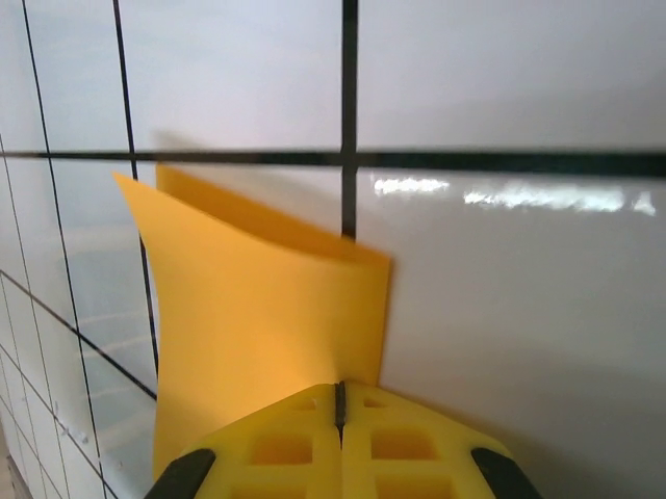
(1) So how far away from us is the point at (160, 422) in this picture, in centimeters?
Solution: 16.5 cm.
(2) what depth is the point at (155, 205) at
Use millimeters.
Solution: 131 mm.
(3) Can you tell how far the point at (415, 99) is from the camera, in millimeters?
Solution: 70 mm.
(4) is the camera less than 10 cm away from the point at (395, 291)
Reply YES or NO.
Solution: YES.
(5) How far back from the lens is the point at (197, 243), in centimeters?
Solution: 12.1 cm.
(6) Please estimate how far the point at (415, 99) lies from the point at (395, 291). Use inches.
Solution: 1.4 in.
